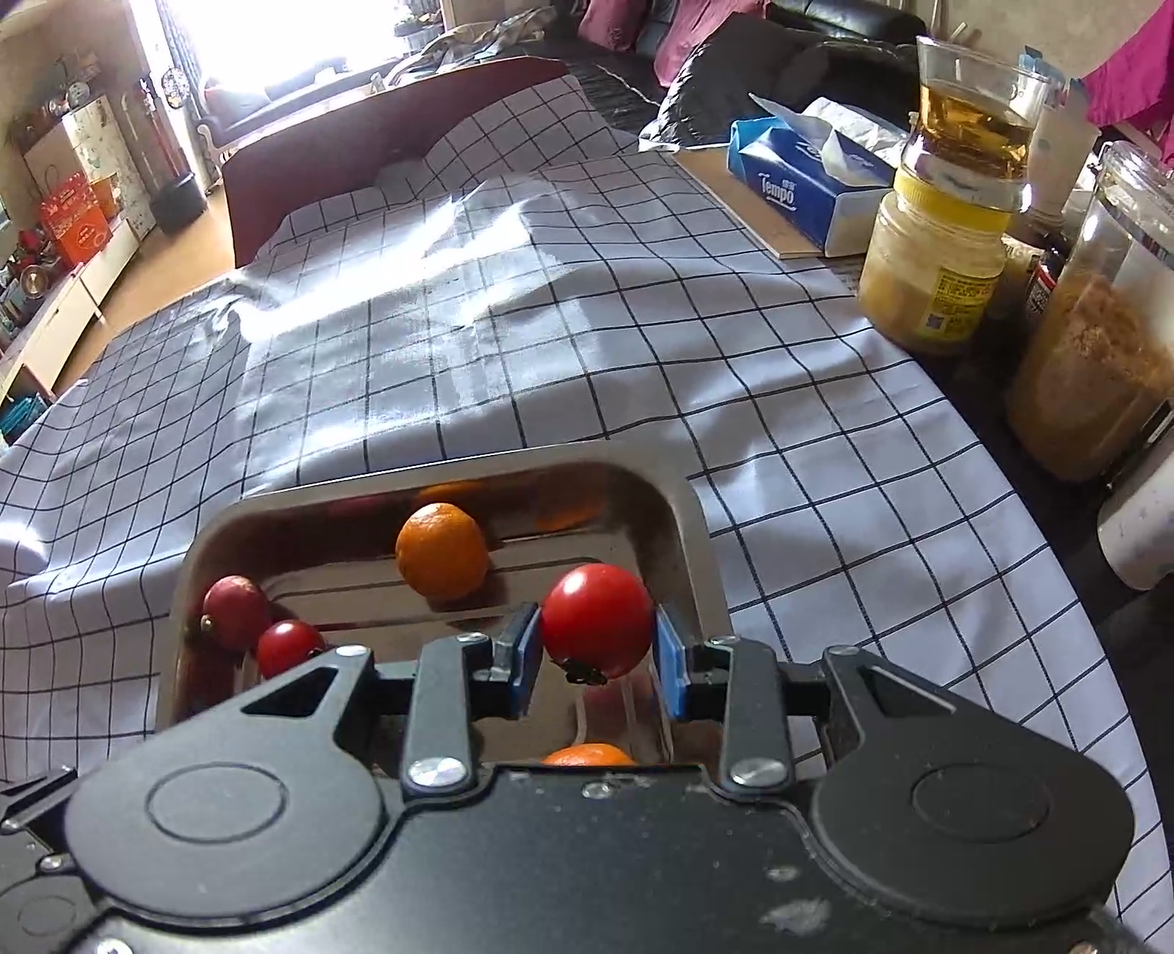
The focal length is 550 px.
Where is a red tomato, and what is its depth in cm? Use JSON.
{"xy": [596, 624], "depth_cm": 12.0}
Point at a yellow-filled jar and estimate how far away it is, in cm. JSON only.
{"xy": [935, 260], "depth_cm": 24.2}
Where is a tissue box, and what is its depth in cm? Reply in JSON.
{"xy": [768, 153], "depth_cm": 36.5}
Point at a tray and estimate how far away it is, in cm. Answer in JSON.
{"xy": [560, 508], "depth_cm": 23.4}
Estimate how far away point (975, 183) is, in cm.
20.3
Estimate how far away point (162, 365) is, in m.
0.364
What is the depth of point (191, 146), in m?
2.469
